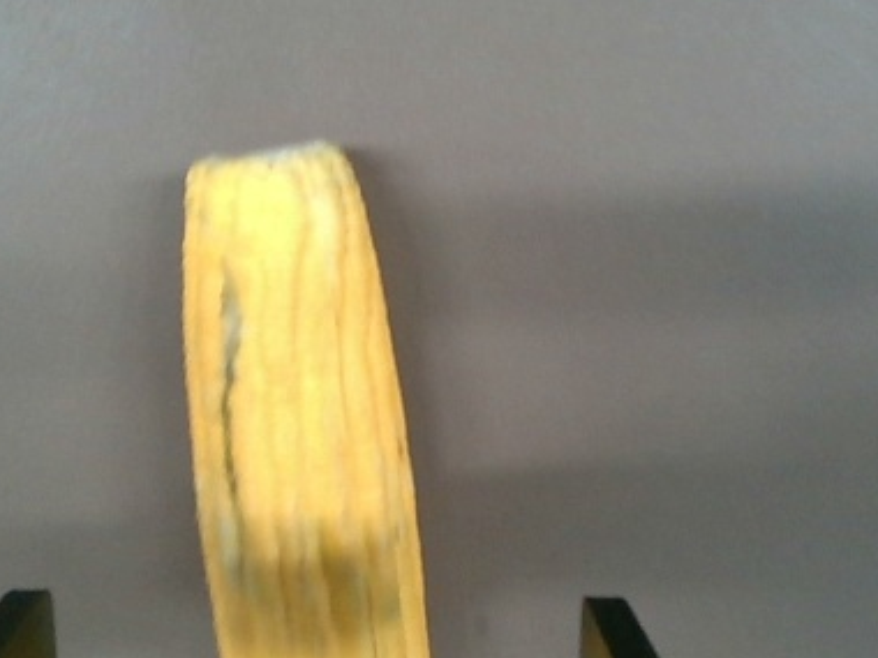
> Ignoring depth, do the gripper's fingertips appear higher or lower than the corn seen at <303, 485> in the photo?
lower
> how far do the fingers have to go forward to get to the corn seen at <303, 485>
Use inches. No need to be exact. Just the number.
1
